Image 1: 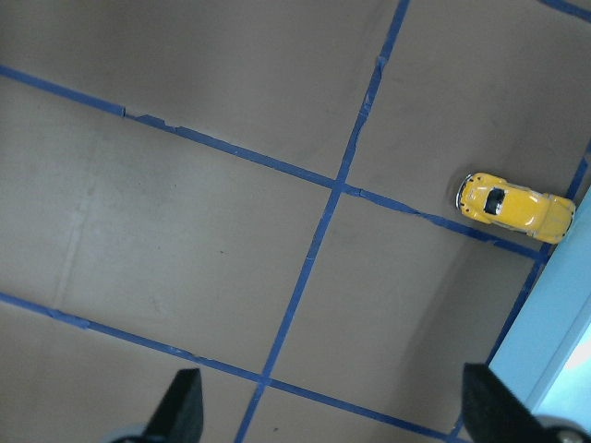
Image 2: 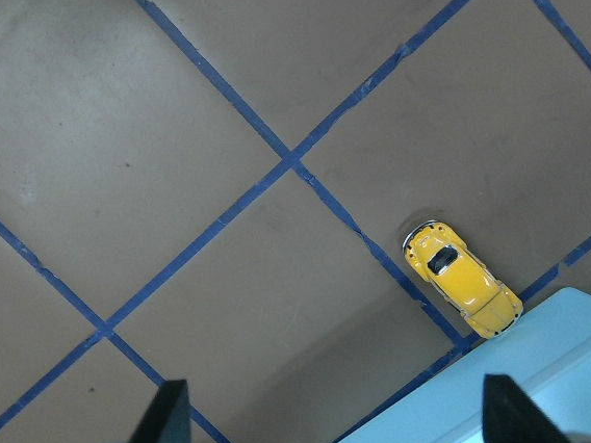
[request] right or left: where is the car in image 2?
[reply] right
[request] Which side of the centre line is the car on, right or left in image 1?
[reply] right
